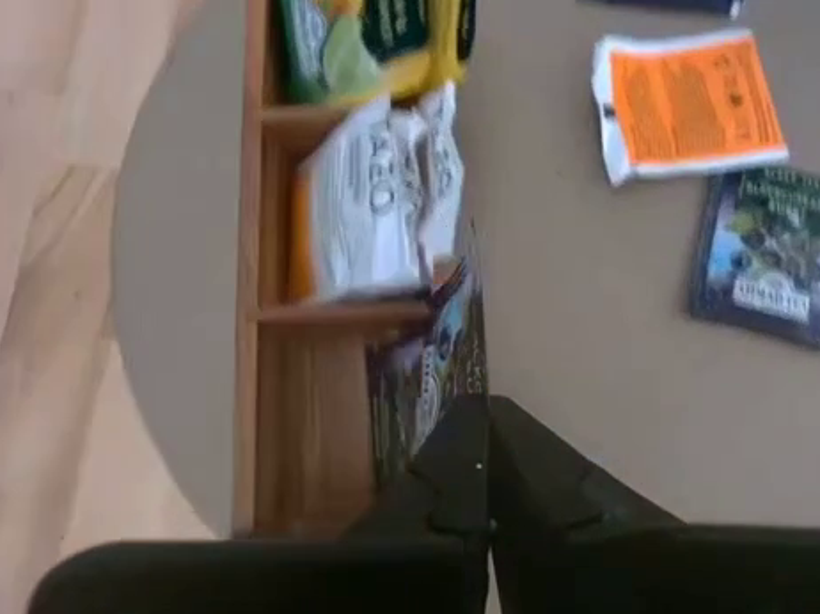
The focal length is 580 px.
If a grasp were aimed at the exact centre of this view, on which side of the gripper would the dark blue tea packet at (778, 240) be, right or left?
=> right
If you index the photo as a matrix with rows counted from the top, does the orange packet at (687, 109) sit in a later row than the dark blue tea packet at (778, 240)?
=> no
